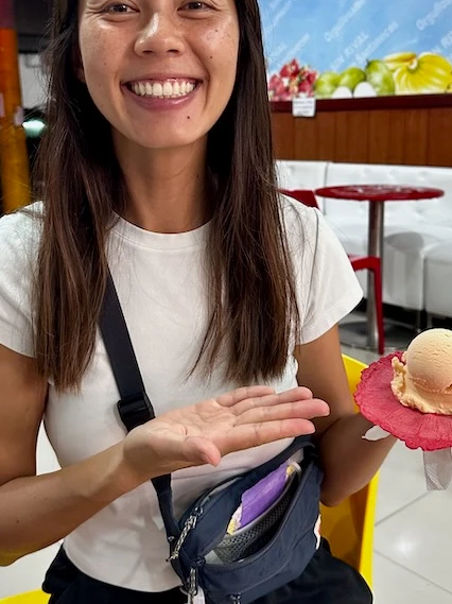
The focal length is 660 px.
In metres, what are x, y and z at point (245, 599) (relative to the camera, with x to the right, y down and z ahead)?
(0.03, 0.40, 0.95)

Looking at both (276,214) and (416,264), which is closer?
(276,214)

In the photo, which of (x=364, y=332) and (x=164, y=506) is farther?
(x=364, y=332)

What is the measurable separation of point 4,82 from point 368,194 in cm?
438

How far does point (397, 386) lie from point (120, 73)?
59 centimetres

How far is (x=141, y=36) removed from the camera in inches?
36.3

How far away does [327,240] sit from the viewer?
116 cm

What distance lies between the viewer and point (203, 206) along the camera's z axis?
44.7 inches

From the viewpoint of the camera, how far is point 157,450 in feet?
2.55

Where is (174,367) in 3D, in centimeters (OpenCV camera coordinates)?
(-8, 10, 100)

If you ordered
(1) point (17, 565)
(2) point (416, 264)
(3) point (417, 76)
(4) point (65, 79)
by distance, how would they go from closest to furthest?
(4) point (65, 79)
(1) point (17, 565)
(2) point (416, 264)
(3) point (417, 76)

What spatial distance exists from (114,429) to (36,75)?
2.03 ft

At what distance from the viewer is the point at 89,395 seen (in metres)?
0.97

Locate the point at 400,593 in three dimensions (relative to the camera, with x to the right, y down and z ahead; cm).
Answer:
(50, 84, 205)

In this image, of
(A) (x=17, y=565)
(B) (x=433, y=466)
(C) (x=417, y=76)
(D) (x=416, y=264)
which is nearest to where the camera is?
(B) (x=433, y=466)

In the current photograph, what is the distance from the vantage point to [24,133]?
6594 millimetres

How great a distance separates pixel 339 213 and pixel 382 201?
1.42m

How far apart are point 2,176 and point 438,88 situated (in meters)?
3.95

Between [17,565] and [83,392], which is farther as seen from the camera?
[17,565]

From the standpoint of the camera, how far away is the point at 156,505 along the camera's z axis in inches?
38.8

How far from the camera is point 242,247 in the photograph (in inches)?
42.0

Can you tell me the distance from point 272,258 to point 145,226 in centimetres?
21

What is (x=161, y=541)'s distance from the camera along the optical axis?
99cm
